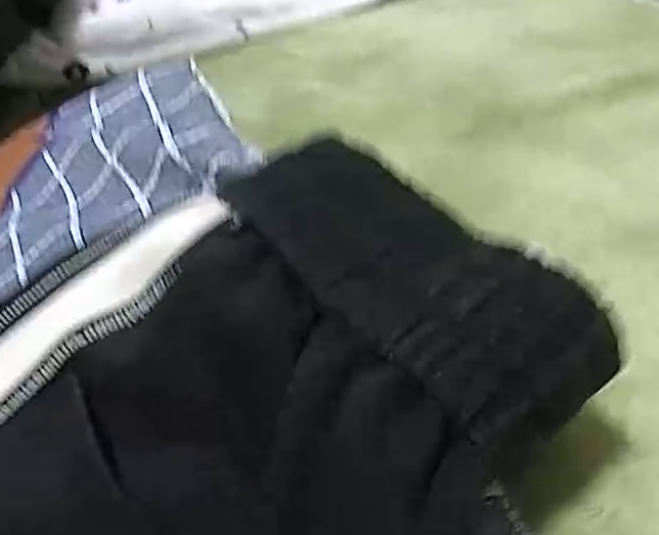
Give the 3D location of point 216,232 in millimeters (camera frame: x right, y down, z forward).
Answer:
(-36, -12, 201)

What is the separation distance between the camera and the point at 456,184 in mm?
296

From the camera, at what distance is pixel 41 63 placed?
57.2cm

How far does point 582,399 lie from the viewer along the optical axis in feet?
0.455

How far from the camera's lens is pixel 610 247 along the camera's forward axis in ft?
0.788

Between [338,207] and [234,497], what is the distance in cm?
9.1

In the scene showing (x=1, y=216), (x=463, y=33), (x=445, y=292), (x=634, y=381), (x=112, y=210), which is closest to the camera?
(x=445, y=292)

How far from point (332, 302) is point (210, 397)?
41 mm

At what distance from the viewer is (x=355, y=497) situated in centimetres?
13.3

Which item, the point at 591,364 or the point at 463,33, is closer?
the point at 591,364

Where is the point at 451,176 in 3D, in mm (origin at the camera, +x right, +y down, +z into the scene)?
(58, -46, 304)

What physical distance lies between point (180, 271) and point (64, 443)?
0.065m

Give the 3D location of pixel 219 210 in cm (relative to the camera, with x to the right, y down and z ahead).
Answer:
(-3.7, -2.1, 21.4)

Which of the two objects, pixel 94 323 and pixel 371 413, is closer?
pixel 371 413

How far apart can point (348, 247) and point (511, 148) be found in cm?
17.6

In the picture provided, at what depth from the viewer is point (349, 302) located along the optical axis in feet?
0.521

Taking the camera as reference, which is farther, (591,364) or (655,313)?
(655,313)

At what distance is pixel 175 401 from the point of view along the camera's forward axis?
169mm

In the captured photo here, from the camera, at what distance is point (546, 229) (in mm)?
256

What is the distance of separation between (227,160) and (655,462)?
0.247 meters

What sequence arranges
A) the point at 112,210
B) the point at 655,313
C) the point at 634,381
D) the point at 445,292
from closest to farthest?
the point at 445,292
the point at 634,381
the point at 655,313
the point at 112,210

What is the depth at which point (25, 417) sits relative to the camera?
19.4cm

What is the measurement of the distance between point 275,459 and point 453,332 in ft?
0.170
